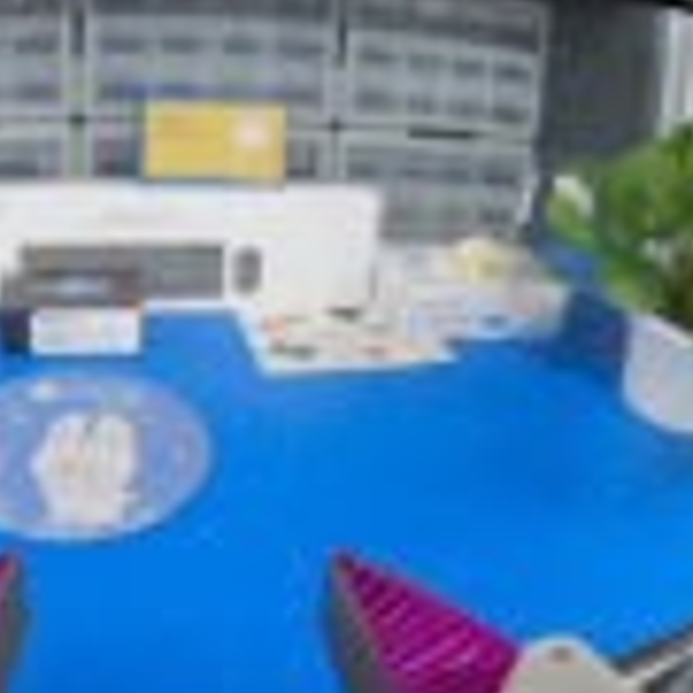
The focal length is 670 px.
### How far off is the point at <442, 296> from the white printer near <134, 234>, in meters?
0.335

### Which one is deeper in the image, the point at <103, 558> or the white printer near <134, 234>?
white printer near <134, 234>

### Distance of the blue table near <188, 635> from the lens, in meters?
0.365

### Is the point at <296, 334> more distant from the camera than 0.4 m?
Yes.

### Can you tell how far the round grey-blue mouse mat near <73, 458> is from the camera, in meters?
0.476

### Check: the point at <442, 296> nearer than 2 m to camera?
Yes.

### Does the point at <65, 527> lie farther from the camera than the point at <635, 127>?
No.

